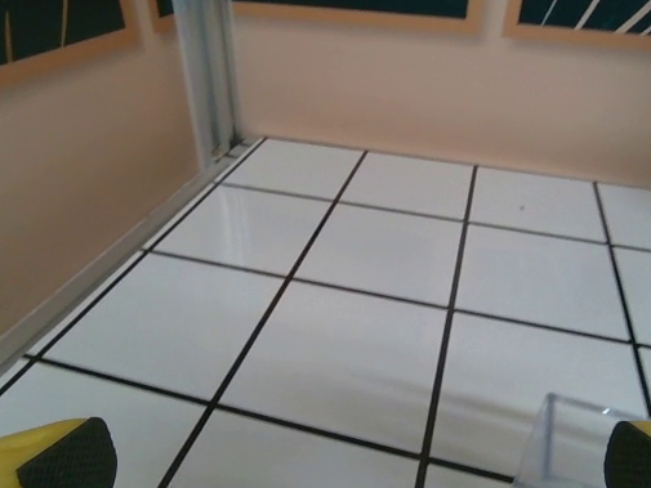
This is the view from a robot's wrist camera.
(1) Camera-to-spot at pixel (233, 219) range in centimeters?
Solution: 37.5
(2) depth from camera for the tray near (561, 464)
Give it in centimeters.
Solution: 20.7
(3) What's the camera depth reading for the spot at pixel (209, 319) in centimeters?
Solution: 28.6
